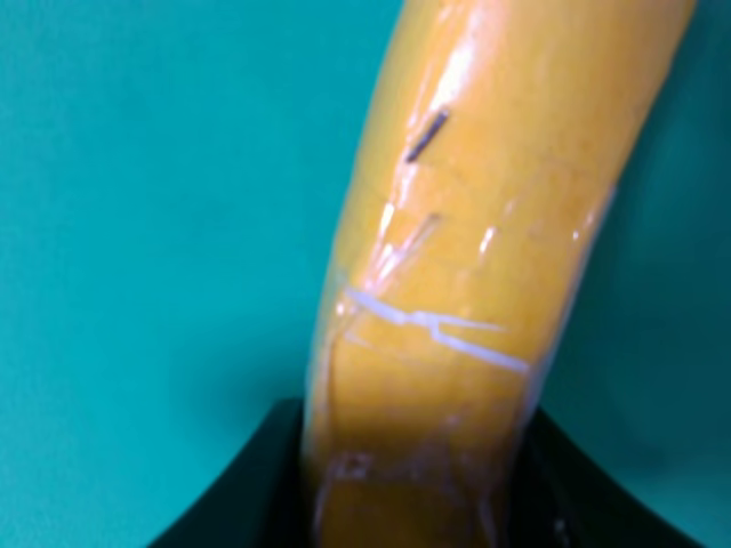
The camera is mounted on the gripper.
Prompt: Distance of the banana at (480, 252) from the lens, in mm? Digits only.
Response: 82

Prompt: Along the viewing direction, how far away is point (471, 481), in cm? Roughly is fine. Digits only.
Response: 9

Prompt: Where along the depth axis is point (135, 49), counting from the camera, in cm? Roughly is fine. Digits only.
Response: 12

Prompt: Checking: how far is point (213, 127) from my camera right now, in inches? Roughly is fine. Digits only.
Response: 5

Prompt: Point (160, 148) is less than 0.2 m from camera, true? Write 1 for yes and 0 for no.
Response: 1

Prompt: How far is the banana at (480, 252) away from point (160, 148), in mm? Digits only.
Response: 74

